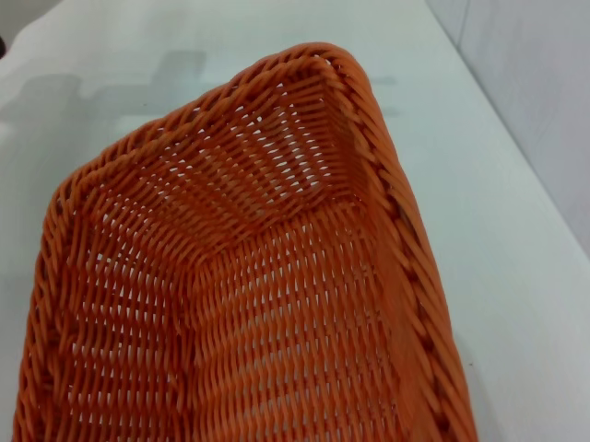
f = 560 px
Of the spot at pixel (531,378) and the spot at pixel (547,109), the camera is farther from the spot at pixel (547,109).
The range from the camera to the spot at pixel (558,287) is 43.8 cm.
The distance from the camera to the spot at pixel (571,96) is 45.9 cm.
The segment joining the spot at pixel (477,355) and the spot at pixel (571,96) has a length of 22.7 cm.
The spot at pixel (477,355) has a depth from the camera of 40.2 cm.
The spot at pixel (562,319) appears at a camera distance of 41.7 cm.
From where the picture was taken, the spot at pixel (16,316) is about 42.3 cm away.
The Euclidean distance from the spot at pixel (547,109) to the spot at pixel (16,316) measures 47.0 cm.
